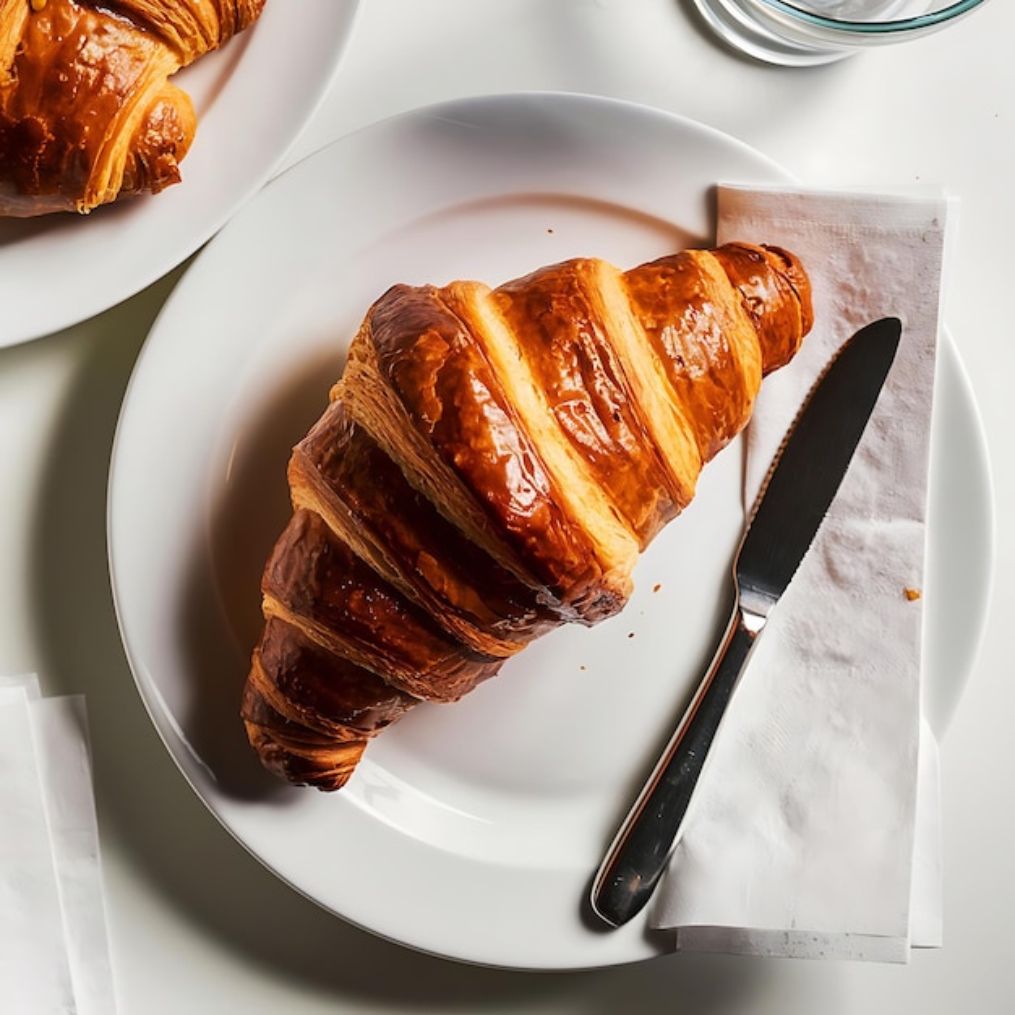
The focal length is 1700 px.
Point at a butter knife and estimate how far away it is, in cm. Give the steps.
Location: (753, 605)
Opposite edges: (607, 921), (884, 318)
Size in pixels = √((884 − 607)² + (921 − 318)²) = 664 px
Physical size ≈ 19.2 cm
Distance = focal length × physical size ÷ size in pixels = 1700 × 19.2 ÷ 664 = 49.2 cm
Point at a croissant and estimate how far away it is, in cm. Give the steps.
Location: (498, 477)
Opposite edges: (245, 715), (775, 248)
Size in pixels = √((775 − 245)² + (715 − 248)²) = 706 px
Physical size ≈ 18.0 cm
Distance = focal length × physical size ÷ size in pixels = 1700 × 18.0 ÷ 706 = 43.3 cm
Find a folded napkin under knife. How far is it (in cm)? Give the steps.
Location: (832, 634)
Opposite edges: (806, 952), (871, 193)
Size in pixels = √((871 − 806)² + (952 − 193)²) = 762 px
Physical size ≈ 22.1 cm
Distance = focal length × physical size ÷ size in pixels = 1700 × 22.1 ÷ 762 = 49.3 cm
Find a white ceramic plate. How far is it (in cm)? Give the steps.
Location: (571, 699)
Opposite edges: (435, 109), (467, 959)
Size in pixels = √((467 − 435)² + (959 − 109)²) = 851 px
Physical size ≈ 24.4 cm
Distance = focal length × physical size ÷ size in pixels = 1700 × 24.4 ÷ 851 = 48.7 cm
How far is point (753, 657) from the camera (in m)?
0.499
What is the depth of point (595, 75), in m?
0.511
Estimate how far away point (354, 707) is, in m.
0.447
